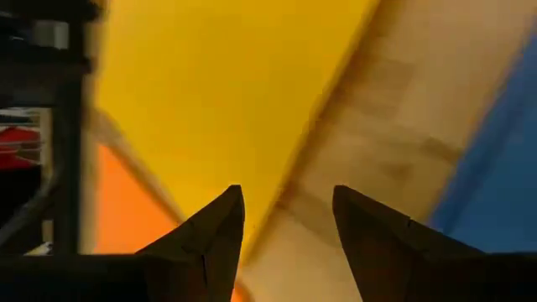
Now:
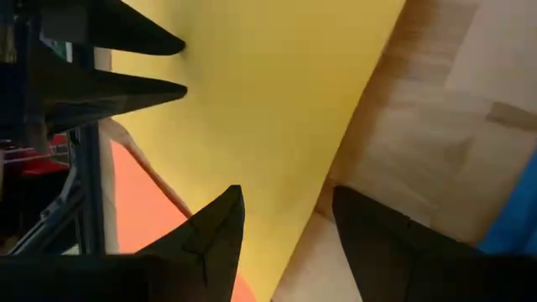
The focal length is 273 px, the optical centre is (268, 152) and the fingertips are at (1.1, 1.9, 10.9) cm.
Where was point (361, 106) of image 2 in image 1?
[318, 128]
